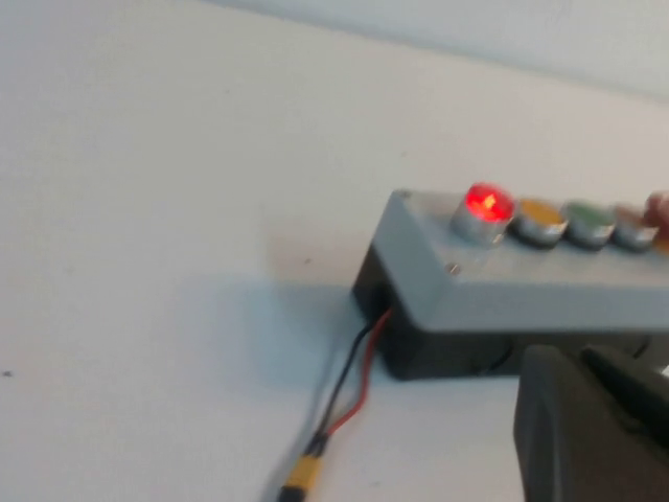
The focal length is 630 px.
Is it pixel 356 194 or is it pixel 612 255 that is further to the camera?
pixel 356 194

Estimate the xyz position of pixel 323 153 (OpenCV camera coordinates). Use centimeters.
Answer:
(-0.3, -8.4, 49.7)

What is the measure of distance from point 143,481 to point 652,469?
20.7 cm

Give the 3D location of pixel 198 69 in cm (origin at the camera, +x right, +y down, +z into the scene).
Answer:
(-11.6, -17.0, 56.9)

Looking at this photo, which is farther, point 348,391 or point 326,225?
point 326,225

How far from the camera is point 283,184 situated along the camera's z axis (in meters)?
0.45

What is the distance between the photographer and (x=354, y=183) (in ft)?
1.55

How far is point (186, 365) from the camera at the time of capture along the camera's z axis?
0.29m

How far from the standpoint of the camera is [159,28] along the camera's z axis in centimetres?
63.0

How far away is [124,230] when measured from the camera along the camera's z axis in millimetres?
359

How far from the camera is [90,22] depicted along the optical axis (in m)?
0.60

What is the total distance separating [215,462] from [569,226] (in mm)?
210

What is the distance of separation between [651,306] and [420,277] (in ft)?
0.45

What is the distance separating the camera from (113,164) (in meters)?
0.41

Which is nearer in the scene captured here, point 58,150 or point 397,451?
point 397,451

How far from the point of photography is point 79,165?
0.40m

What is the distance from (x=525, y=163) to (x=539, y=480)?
510 mm

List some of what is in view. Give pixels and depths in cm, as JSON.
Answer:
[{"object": "grey box", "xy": [503, 298], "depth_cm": 30.2}]
